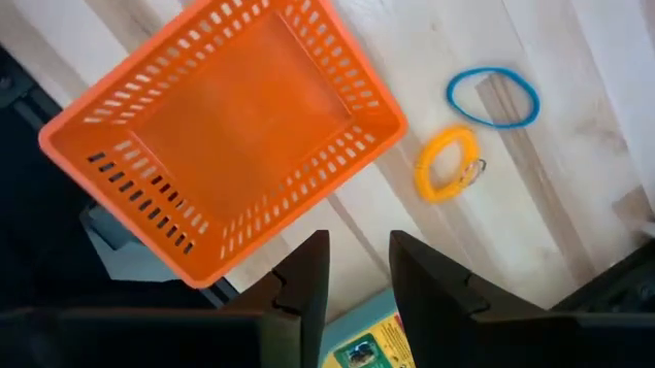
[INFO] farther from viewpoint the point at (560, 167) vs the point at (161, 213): The point at (560, 167).
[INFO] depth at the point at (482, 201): 10 in.
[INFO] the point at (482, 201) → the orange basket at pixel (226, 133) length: 8 in.
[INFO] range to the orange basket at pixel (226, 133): 9 in.
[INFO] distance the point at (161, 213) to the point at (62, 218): 3 in.
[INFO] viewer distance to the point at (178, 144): 9 in.
